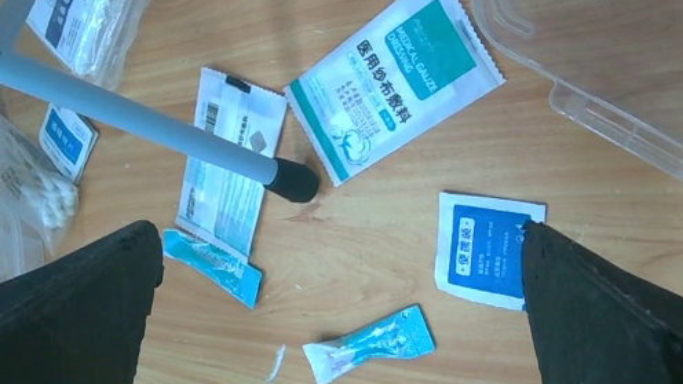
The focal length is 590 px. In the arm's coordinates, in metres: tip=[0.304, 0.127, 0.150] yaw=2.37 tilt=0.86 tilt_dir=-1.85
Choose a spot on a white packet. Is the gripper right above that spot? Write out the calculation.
White packet: at (409, 70)
Going straight down, the gripper lands at: (493, 165)
Gap right in the image ≈ -0.040 m
Gap up in the image ≈ 0.042 m
Image right, in the arm's axes = (cos(yaw), sin(yaw)) = (cos(2.37), sin(2.37)) = (-0.717, 0.697)
Image up, in the arm's axes = (-sin(yaw), cos(yaw)) = (-0.697, -0.717)
Move = gap right × image right + gap up × image up = -0.040 × (-0.717, 0.697) + 0.042 × (-0.697, -0.717) = (-0.001, -0.058) m
Target = tip + move = (0.304, 0.127) + (-0.001, -0.058) = (0.303, 0.069) m
Length of the move = √((-0.001)² + (-0.058)²) = 0.058 m
Lined up (within 0.02 m)? 0.058 ≥ 0.02, so no
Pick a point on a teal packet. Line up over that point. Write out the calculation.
Teal packet: at (398, 339)
Going straight down, the gripper lands at: (493, 165)
Gap right in the image ≈ -0.047 m
Gap up in the image ≈ -0.093 m
Image right, in the arm's axes = (cos(yaw), sin(yaw)) = (cos(2.37), sin(2.37)) = (-0.717, 0.697)
Image up, in the arm's axes = (-sin(yaw), cos(yaw)) = (-0.697, -0.717)
Move = gap right × image right + gap up × image up = -0.047 × (-0.717, 0.697) + (-0.093) × (-0.697, -0.717) = (0.099, 0.034) m
Target = tip + move = (0.304, 0.127) + (0.099, 0.034) = (0.403, 0.161) m
Length of the move = √(0.099² + 0.034²) = 0.105 m
Lined up before the move (within 0.02 m)? 0.105 ≥ 0.02, so no
